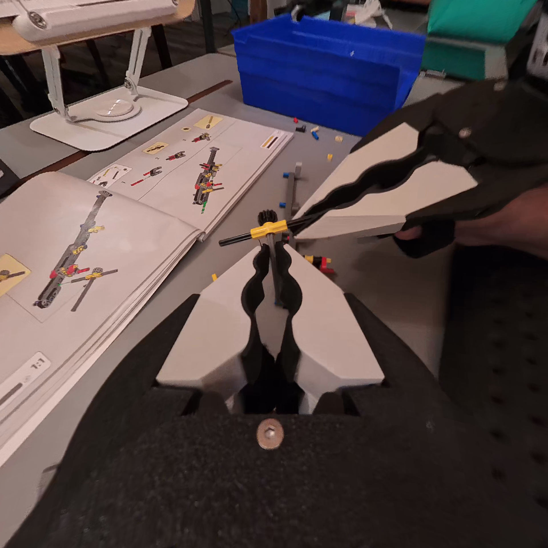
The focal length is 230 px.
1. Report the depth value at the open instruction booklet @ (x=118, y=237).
23.7 centimeters.
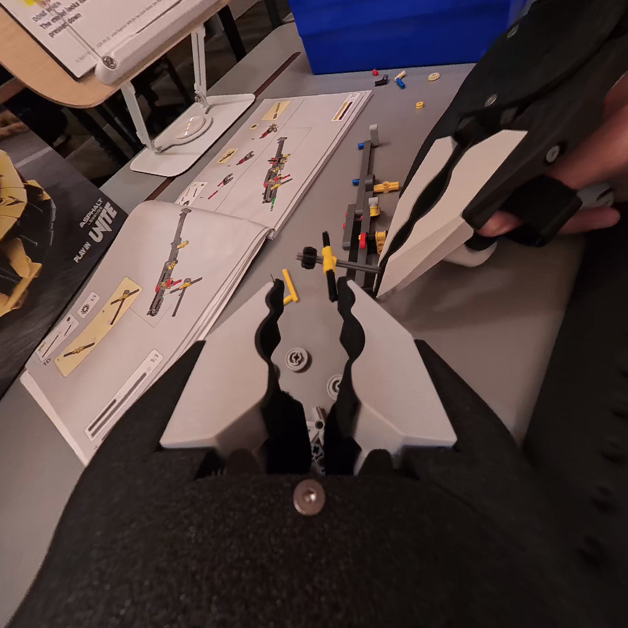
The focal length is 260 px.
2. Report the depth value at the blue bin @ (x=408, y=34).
34.0 centimeters.
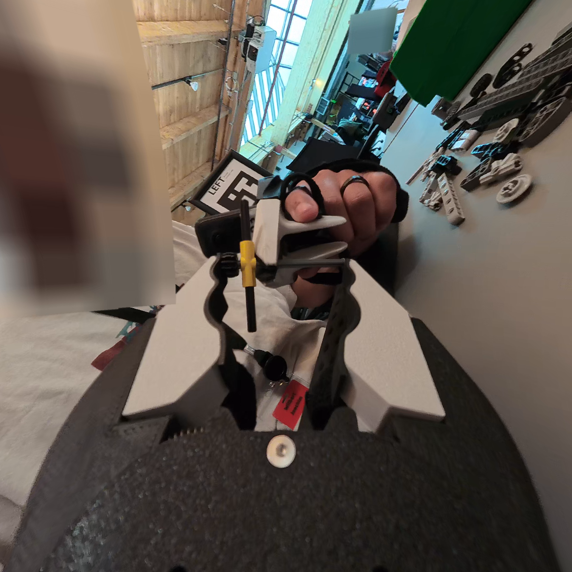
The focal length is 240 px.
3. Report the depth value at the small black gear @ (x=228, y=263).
12.6 centimeters.
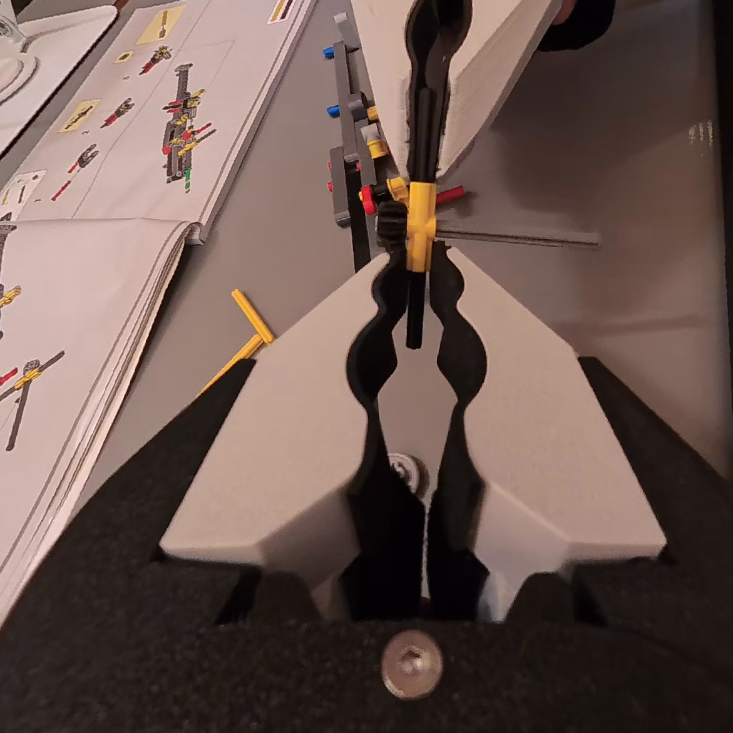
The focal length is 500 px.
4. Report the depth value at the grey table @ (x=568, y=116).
22.6 centimeters.
